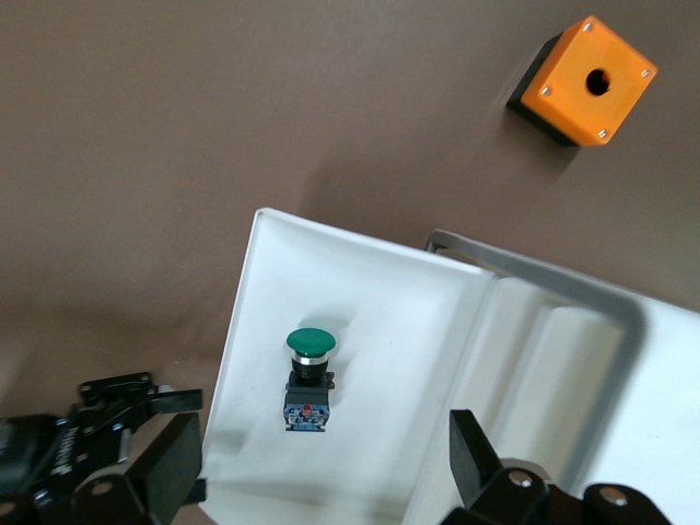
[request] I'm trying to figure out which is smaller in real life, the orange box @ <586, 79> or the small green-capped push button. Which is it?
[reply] small green-capped push button
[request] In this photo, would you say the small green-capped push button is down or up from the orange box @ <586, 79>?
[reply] down
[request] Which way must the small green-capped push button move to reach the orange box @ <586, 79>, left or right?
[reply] right
